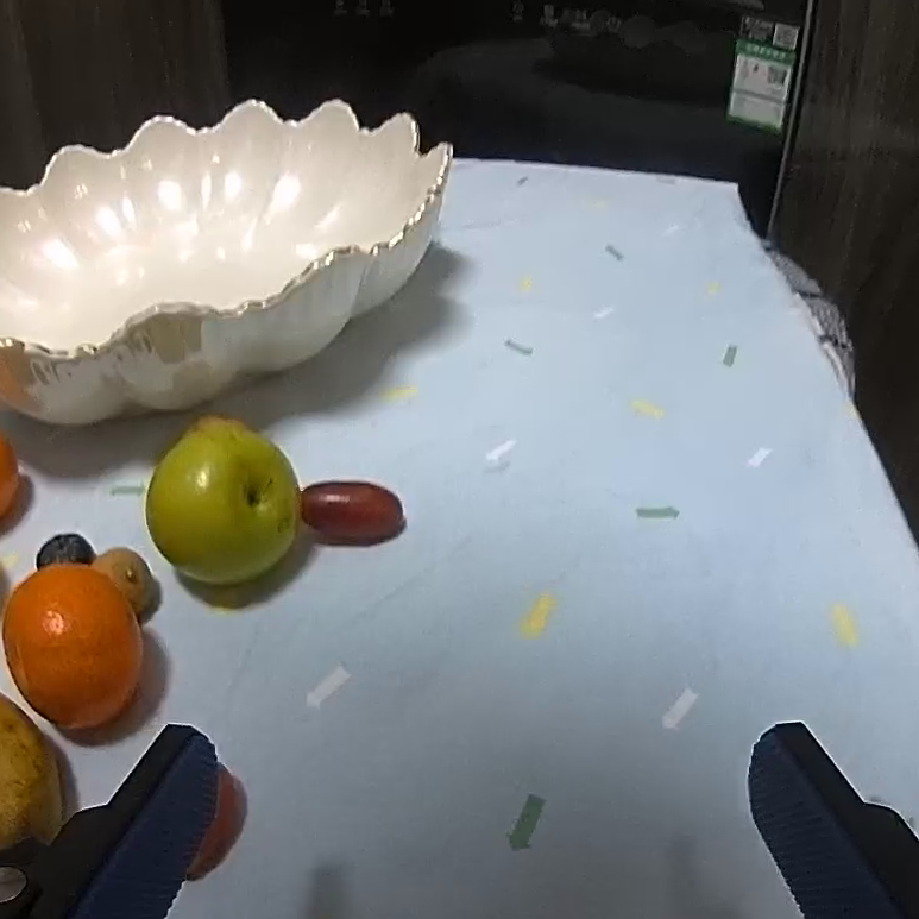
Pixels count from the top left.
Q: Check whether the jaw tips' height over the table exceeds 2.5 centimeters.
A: yes
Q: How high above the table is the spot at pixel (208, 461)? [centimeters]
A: ~4.2 centimeters
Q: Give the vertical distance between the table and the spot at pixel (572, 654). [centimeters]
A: ~0.0 centimeters
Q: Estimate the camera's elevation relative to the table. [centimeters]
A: ~17.0 centimeters
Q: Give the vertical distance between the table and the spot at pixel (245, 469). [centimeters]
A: ~3.7 centimeters
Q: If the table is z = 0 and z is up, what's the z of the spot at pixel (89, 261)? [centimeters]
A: ~1.9 centimeters
